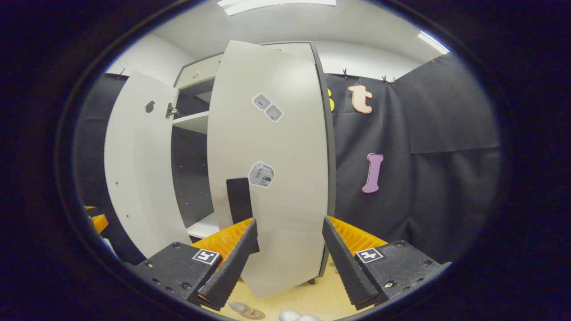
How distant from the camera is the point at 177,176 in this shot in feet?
1.266

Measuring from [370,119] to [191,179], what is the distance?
1.099 m

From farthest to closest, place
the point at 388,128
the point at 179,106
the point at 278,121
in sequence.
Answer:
the point at 388,128, the point at 179,106, the point at 278,121

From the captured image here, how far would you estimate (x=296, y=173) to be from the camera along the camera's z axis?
1.005 feet

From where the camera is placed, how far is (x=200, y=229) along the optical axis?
0.409m

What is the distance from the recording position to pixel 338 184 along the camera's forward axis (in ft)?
2.814

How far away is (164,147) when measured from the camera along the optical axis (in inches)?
12.49

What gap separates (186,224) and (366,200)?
3.397 ft

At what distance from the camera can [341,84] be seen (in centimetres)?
82.4

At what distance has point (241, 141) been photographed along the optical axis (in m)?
0.275

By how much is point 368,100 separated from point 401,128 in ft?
1.157

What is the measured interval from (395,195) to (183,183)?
1.260 meters

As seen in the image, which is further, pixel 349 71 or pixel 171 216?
pixel 349 71

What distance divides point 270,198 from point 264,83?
0.297 meters

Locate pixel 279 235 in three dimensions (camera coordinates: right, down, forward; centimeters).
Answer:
(-1.4, 19.8, 30.8)

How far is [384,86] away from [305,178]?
115.9 cm

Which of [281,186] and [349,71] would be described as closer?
[281,186]

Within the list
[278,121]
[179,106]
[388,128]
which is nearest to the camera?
[278,121]

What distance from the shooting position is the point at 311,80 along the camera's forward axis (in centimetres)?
30.3

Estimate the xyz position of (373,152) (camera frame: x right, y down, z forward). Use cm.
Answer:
(59.0, -8.7, 82.2)

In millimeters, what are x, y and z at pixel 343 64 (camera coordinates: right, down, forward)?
(473, -920, 820)

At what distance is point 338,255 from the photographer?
0.277 feet
